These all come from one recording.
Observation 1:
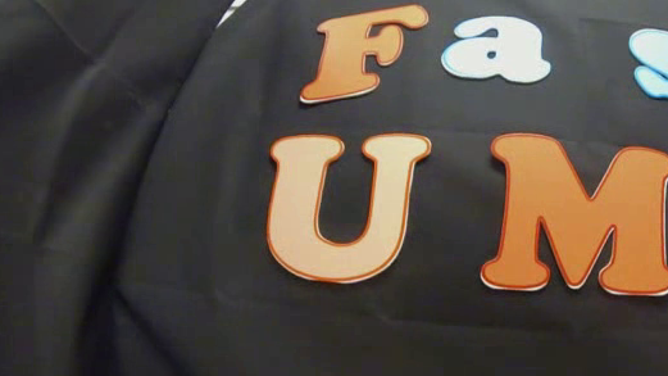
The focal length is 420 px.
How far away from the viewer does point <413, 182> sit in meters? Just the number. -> 0.679
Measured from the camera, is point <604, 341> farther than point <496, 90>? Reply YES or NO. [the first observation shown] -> NO
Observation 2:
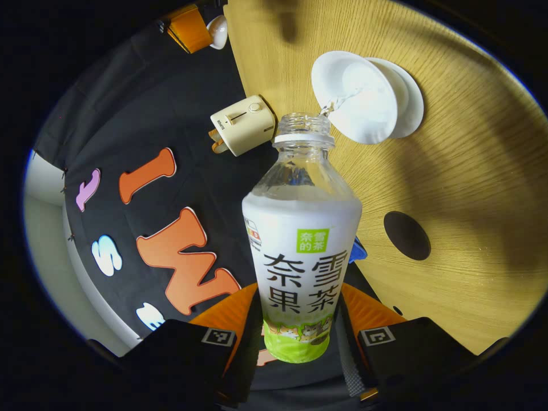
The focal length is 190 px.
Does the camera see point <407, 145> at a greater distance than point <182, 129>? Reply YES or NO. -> NO
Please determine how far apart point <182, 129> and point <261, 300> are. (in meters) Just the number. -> 0.573
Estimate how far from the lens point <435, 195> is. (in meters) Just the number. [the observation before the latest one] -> 0.656
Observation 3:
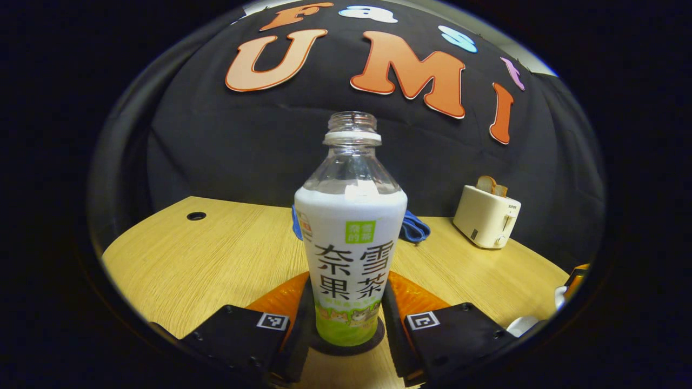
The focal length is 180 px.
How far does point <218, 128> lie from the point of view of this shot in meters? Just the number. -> 0.387
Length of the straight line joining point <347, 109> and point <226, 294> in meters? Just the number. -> 0.536
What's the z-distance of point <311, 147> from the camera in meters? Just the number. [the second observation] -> 0.086
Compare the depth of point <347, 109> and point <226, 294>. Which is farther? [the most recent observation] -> point <347, 109>
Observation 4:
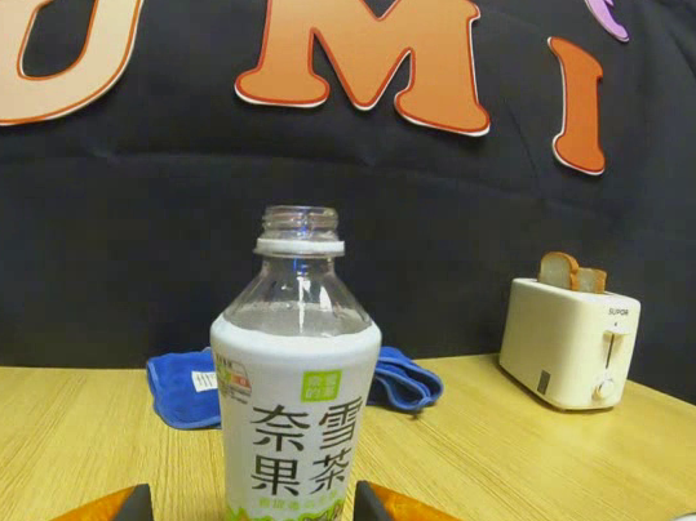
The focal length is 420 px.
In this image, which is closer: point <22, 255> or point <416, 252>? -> point <22, 255>
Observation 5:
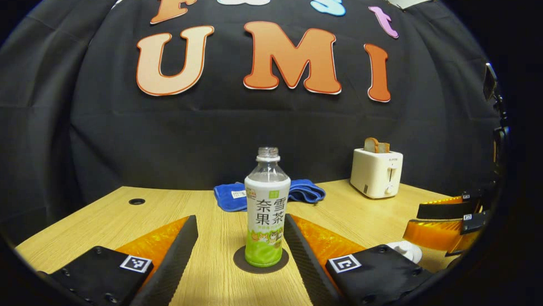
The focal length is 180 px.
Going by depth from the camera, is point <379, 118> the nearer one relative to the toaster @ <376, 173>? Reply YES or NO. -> NO
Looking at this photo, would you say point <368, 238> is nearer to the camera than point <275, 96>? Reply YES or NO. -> YES
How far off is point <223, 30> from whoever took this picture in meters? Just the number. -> 0.430
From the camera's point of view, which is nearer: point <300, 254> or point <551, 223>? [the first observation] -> point <551, 223>
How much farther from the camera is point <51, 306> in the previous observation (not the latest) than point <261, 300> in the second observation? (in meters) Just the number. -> 0.321
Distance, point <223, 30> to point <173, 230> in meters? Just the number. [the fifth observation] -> 0.611
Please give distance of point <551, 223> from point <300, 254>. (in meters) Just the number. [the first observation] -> 0.418
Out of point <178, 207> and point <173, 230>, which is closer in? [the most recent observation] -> point <173, 230>
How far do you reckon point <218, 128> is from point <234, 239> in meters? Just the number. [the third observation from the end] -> 0.381
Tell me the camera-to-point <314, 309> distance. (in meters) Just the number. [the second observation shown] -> 0.088
